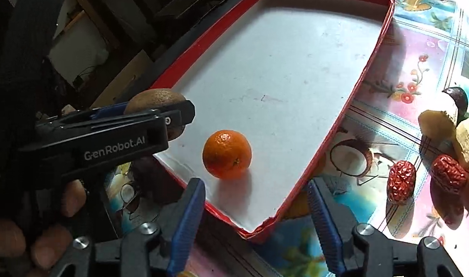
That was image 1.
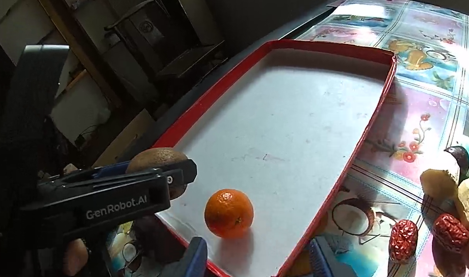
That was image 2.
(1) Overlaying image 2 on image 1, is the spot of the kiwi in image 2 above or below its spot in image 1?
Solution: below
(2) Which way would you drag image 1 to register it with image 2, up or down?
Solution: down
